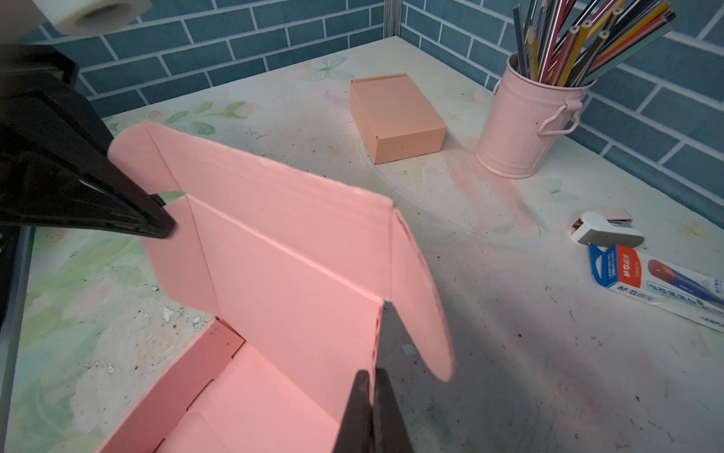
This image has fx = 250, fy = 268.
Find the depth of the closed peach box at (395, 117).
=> 369 mm
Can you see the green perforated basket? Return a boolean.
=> false
